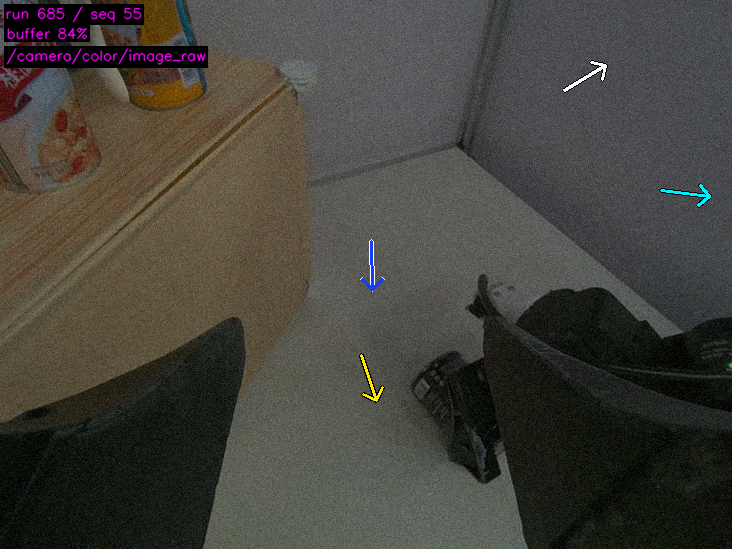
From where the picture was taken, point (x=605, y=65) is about 65.9 cm away.
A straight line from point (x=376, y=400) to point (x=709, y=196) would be 52.8 cm long.
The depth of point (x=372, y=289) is 65.0 cm.
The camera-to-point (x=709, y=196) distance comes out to 60.1 cm.
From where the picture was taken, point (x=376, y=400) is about 53.1 cm away.
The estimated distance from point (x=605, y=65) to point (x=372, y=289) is 48.4 cm.
